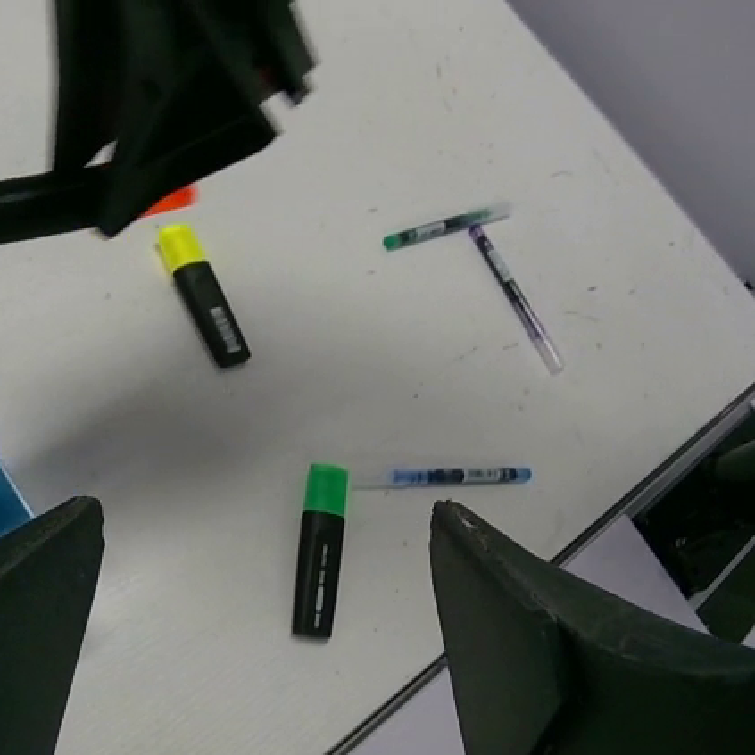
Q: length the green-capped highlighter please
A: 10.5 centimeters.
